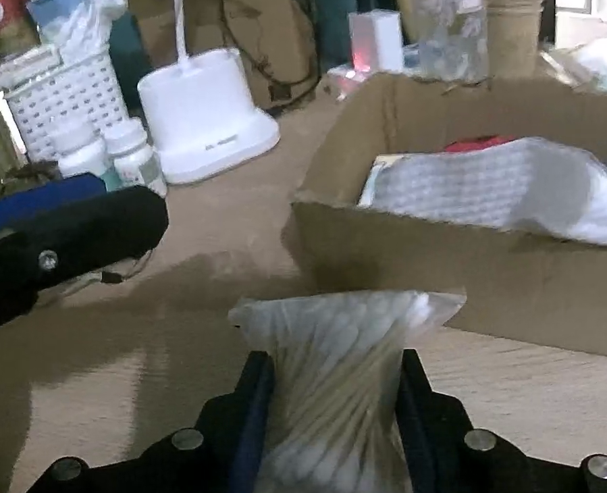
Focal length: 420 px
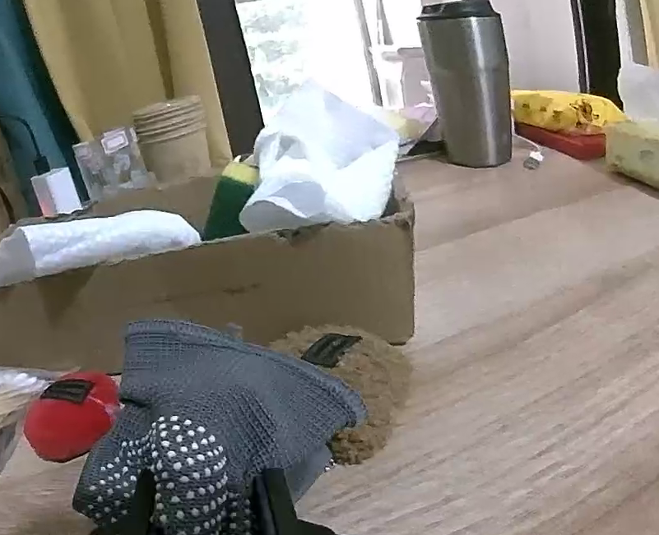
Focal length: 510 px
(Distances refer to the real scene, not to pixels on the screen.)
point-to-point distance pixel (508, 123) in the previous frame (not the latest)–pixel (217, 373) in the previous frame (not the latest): 19.9 centimeters
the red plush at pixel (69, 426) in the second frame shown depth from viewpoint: 18.8 centimeters
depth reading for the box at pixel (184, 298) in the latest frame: 22.6 centimeters
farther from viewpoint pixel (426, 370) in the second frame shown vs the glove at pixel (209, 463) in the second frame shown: pixel (426, 370) in the second frame shown
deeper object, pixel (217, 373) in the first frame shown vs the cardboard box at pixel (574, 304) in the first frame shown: pixel (217, 373) in the first frame shown
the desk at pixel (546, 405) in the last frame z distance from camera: 19.8 centimeters
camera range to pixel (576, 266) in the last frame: 30.0 centimeters
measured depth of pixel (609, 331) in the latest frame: 23.7 centimeters
